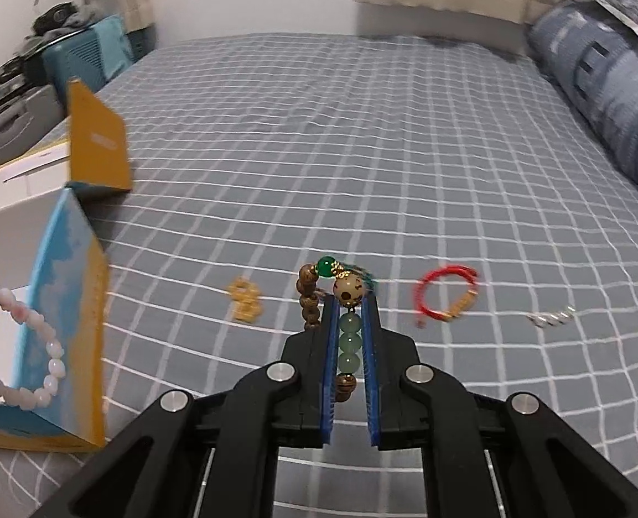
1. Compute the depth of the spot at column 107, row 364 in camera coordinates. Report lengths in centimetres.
~28.2 cm
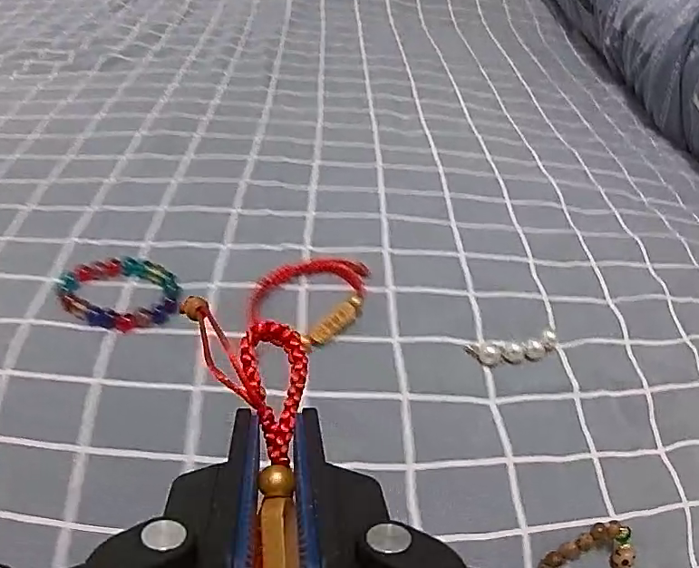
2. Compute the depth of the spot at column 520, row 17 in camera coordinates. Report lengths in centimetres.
~81.0 cm
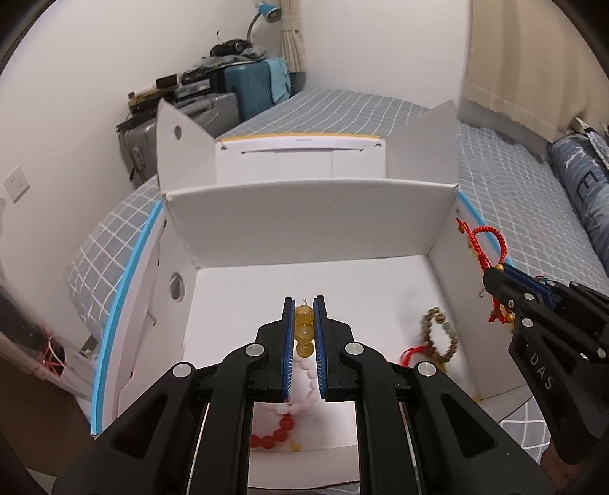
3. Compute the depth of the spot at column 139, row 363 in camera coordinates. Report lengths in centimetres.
~13.9 cm
